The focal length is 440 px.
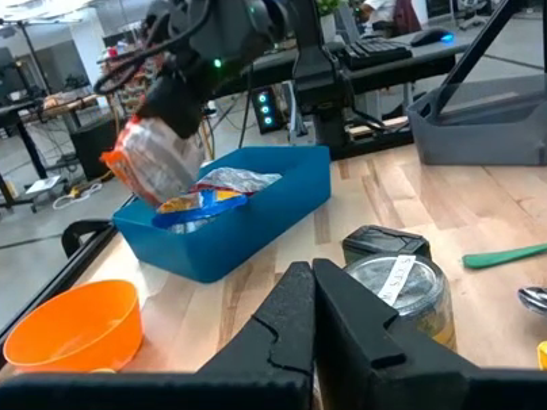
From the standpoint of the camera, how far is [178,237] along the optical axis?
0.458 metres

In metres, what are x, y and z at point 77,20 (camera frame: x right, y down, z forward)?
(-2.067, -1.945, 4.558)

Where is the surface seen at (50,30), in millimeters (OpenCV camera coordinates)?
(-2347, -1840, 4541)

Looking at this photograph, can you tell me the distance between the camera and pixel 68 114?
4.542 metres

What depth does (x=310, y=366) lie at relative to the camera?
6.1cm

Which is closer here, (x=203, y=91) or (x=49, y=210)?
(x=203, y=91)

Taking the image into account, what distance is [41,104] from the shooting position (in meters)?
3.941

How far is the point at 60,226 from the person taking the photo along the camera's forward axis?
11.668 ft

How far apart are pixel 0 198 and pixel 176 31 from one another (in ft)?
15.327

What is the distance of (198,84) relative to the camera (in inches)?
18.50

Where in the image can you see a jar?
(404, 291)

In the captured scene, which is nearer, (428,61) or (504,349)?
(504,349)

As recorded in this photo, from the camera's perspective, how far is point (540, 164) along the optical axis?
53.4 centimetres

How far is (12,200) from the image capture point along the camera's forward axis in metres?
4.157

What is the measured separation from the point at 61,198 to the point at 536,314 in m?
4.545

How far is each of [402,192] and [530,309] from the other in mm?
258

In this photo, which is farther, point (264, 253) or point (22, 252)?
point (22, 252)

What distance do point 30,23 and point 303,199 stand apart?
5041mm
